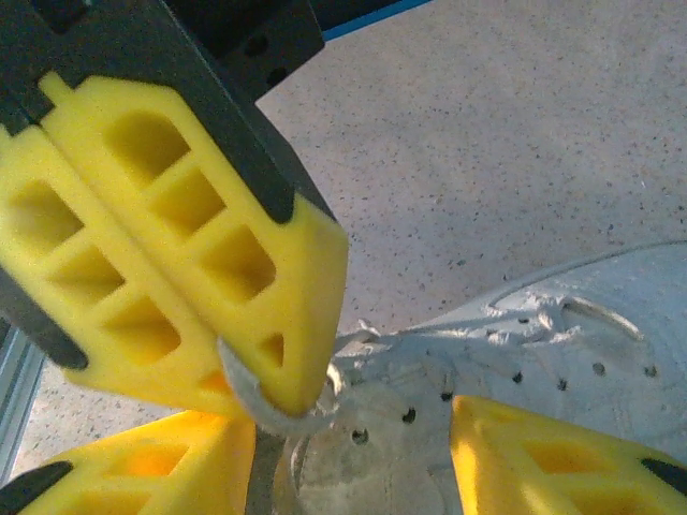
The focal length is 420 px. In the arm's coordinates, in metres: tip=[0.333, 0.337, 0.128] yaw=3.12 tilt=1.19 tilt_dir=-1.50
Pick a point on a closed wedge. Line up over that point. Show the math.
Closed wedge: at (281, 378)
Going straight down, the gripper lands at: (351, 417)
Offset right in the image ≈ -0.005 m
Offset up in the image ≈ -0.004 m
Image right, in the arm's axes = (cos(yaw), sin(yaw)) = (cos(3.12), sin(3.12)) = (-1.000, 0.022)
Image up, in the arm's axes = (-sin(yaw), cos(yaw)) = (-0.022, -1.000)
Move = offset right × image right + offset up × image up = -0.005 × (-1.000, 0.022) + (-0.004) × (-0.022, -1.000) = (0.005, 0.004) m
New position = tip + move = (0.333, 0.337) + (0.005, 0.004) = (0.338, 0.341) m
Distance to move = √(0.005² + 0.004²) = 0.006 m
Lined up before moving (within 0.02 m)? 0.006 < 0.02, so yes
